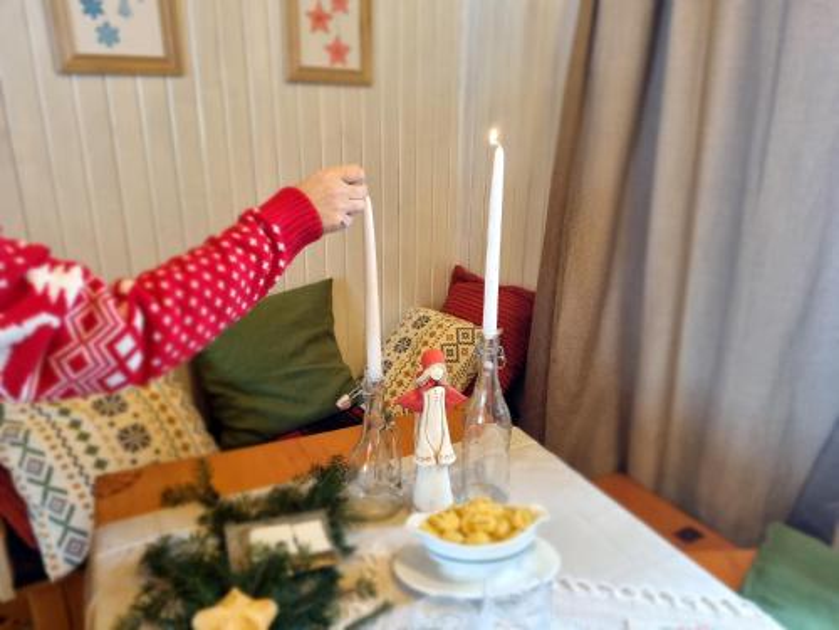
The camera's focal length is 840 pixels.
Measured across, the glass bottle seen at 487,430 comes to 6 cm.
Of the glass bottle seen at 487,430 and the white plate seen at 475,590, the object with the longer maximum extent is the glass bottle.
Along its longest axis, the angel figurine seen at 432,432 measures 20 cm.
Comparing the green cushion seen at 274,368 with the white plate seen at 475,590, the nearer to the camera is the white plate.
